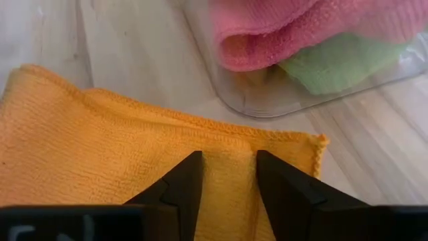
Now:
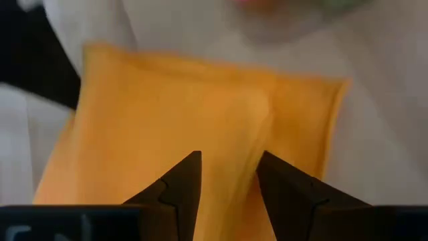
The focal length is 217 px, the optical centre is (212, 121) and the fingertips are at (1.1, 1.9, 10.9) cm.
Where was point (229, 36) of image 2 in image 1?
[209, 103]
